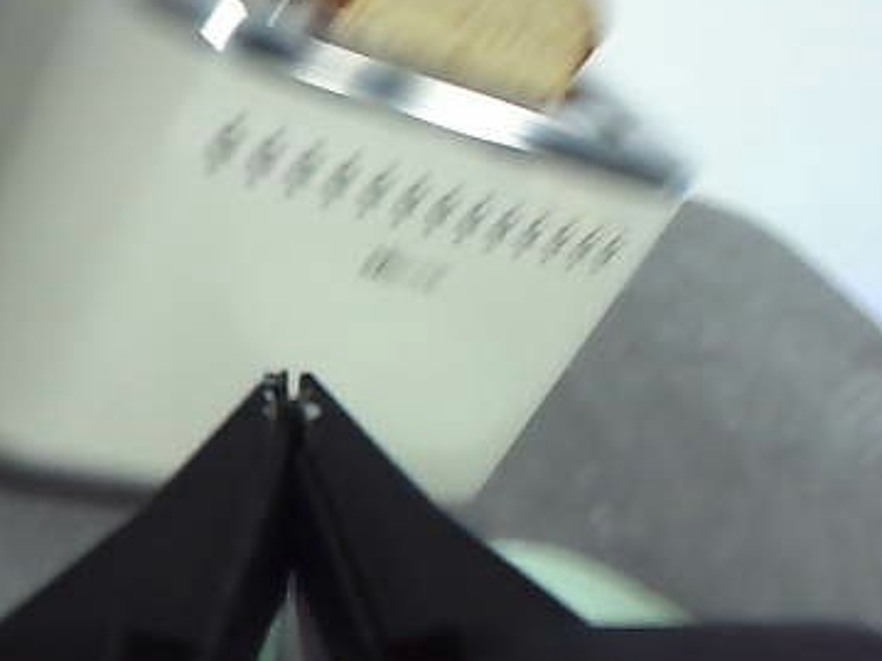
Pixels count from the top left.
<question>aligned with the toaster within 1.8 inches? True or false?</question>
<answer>false</answer>
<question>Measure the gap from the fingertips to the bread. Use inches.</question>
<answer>9.4 inches</answer>
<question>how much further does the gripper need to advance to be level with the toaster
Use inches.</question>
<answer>8.1 inches</answer>
